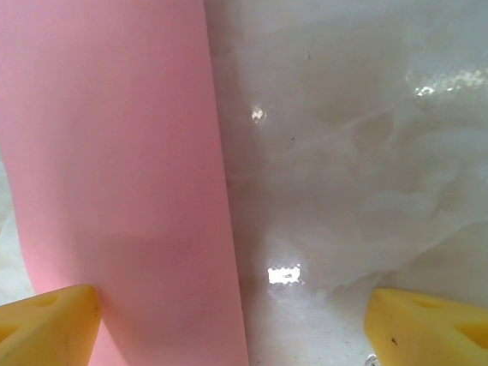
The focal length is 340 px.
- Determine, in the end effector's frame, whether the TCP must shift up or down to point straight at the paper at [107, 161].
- up
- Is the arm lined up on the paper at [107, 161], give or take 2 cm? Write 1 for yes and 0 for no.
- 0
